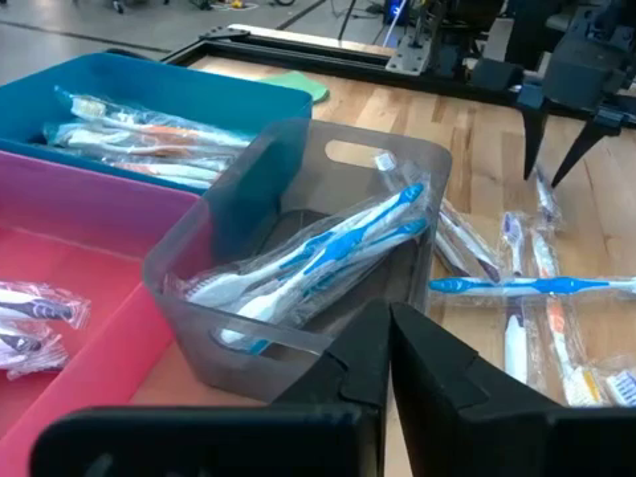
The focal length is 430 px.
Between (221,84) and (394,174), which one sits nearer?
(394,174)

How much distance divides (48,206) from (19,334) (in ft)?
0.398

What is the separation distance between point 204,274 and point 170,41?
3530mm

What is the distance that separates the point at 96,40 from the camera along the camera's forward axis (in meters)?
3.193

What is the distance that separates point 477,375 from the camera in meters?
0.065

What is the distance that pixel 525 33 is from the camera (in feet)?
2.591

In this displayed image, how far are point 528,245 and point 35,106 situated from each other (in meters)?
0.461

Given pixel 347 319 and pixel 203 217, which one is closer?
pixel 203 217

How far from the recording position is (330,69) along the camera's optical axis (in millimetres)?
631

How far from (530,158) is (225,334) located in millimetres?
350

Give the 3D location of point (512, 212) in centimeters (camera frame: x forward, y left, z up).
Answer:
(36.1, -16.9, 2.2)

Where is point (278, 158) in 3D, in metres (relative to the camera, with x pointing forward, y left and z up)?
(0.344, 0.030, 0.063)

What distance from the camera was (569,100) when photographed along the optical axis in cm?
32.6

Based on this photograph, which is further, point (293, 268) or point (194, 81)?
point (194, 81)

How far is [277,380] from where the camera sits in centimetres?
21.7

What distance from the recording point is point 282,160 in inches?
13.79

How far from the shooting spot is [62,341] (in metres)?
0.266

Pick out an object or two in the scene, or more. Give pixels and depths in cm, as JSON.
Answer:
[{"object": "grey tray", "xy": [253, 199], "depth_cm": 32.0}]
